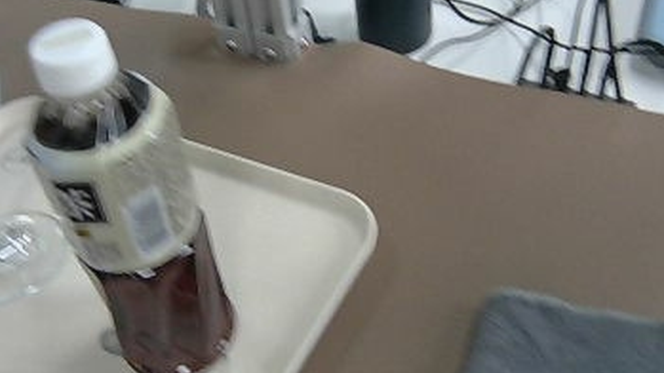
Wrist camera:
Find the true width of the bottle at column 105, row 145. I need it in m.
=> In reality, the bottle at column 105, row 145 is 0.056 m wide.
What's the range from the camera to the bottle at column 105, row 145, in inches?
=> The distance between the lens and the bottle at column 105, row 145 is 14.2 in.
